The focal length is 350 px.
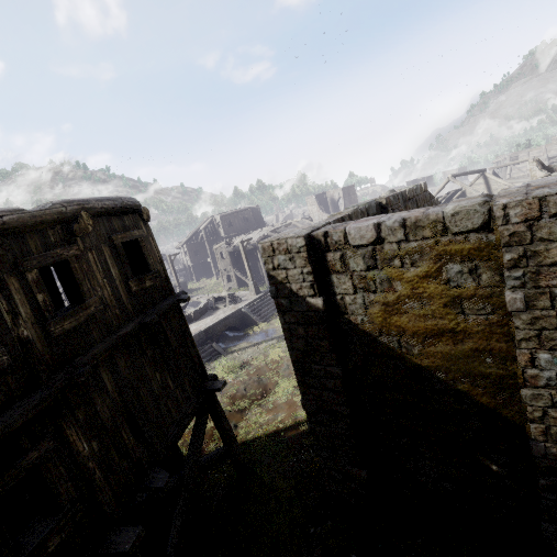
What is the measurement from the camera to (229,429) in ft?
37.0

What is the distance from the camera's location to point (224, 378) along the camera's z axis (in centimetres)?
1970

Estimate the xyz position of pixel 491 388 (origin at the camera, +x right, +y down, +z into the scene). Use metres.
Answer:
(3.77, 1.94, 6.21)

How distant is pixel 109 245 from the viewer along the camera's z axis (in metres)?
8.12

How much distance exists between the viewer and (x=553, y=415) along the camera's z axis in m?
5.51

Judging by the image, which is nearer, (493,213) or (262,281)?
(493,213)

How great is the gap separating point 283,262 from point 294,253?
1.27ft

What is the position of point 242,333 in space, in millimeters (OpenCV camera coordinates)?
(-2676, 4031, 26296)

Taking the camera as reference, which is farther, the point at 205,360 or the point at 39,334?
the point at 205,360

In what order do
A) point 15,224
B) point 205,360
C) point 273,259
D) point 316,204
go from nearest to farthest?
1. point 15,224
2. point 273,259
3. point 205,360
4. point 316,204

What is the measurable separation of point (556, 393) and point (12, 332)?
8.51 m

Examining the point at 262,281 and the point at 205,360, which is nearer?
the point at 205,360

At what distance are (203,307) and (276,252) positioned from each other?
21497 millimetres

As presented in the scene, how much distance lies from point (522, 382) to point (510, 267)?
6.40ft

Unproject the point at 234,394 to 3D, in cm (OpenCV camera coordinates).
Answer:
(-220, 582, 1797)

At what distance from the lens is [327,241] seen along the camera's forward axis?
720 centimetres

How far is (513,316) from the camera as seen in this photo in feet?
17.6

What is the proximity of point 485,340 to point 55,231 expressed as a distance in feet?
26.6

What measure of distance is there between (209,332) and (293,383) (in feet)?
28.1

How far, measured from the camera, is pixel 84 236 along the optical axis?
746 centimetres

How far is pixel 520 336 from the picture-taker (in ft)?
17.7

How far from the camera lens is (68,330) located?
655 centimetres

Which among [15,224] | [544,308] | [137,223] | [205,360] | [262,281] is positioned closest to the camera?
[544,308]
